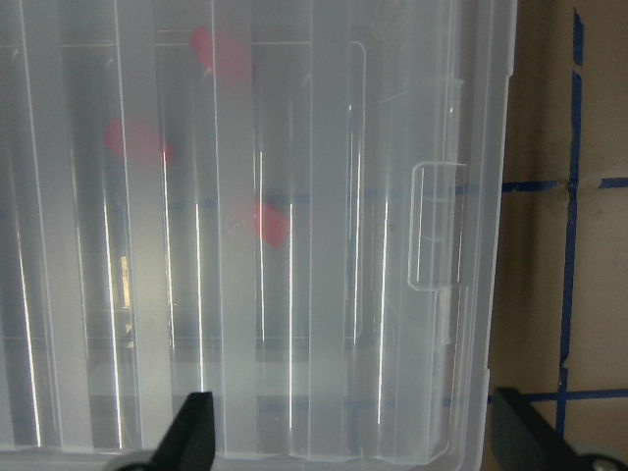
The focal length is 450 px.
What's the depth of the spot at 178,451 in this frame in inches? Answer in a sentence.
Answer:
The spot at 178,451 appears at a camera distance of 4.4 inches.
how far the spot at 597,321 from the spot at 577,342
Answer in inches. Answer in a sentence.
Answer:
The estimated distance from the spot at 577,342 to the spot at 597,321 is 1.3 inches.
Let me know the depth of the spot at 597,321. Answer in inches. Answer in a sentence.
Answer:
Seen from the camera, the spot at 597,321 lies at a depth of 19.6 inches.
